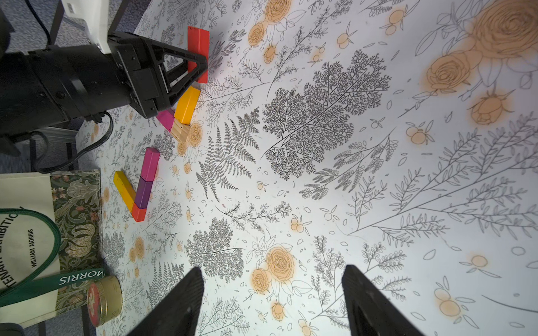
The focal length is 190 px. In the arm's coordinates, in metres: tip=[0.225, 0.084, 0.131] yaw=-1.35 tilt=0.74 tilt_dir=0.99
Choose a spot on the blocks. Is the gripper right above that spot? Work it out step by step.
Blocks: pixel (152, 164)
Where the gripper would land: (335, 226)
Offset right in the picture ≈ -0.358 m
Offset up in the picture ≈ 0.070 m
Picture right, in the arm's axes = (cos(yaw), sin(yaw)) = (cos(-1.35), sin(-1.35)) = (0.219, -0.976)
Picture up, in the arm's axes = (-sin(yaw), cos(yaw)) = (0.976, 0.219)
Move = offset right × picture right + offset up × picture up = -0.358 × (0.219, -0.976) + 0.070 × (0.976, 0.219) = (-0.010, 0.365) m
Goal = tip + move = (0.225, 0.084) + (-0.010, 0.365) = (0.215, 0.449) m
Length of the move = √((-0.010)² + 0.365²) = 0.365 m
Lined up (within 0.02 m)? 0.365 ≥ 0.02, so no
